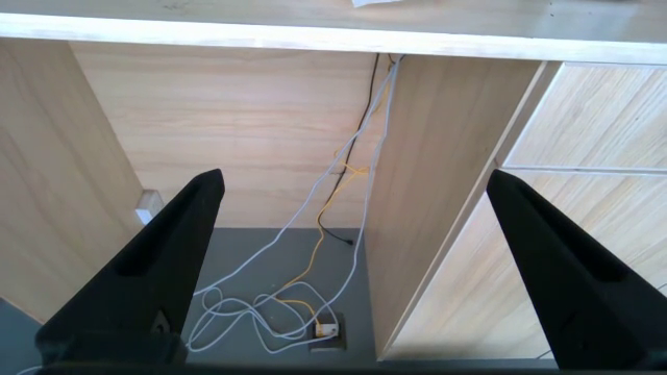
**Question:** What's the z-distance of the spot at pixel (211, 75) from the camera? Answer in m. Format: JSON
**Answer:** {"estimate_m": 0.891}

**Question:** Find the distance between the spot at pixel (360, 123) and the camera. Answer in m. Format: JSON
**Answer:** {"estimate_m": 1.002}

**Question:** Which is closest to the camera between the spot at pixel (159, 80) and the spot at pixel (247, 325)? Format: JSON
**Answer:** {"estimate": "spot at pixel (159, 80)"}

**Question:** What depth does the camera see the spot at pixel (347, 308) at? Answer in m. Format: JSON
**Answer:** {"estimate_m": 1.185}

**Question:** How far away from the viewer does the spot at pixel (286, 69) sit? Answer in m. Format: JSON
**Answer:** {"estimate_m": 0.881}

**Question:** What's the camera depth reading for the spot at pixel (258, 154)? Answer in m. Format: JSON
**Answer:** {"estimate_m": 1.089}

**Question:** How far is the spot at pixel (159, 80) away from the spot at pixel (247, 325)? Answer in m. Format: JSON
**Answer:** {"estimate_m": 0.791}

